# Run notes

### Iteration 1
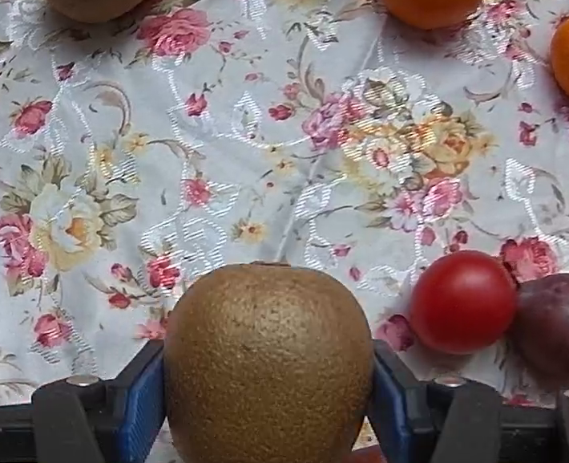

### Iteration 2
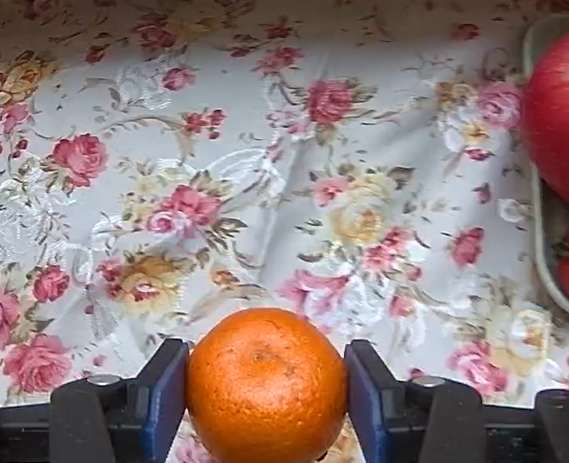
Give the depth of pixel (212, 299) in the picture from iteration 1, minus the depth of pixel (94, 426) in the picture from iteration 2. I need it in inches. 1.4 in
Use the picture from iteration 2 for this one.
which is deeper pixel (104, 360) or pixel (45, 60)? pixel (45, 60)
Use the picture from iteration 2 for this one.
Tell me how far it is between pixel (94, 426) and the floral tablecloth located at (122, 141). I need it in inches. ~7.0 in
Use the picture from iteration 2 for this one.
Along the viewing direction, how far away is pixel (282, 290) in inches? ~9.0 in
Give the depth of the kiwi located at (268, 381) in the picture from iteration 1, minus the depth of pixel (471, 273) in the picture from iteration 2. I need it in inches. -4.5 in
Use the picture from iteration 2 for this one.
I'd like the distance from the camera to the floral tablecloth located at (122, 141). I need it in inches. ~9.7 in
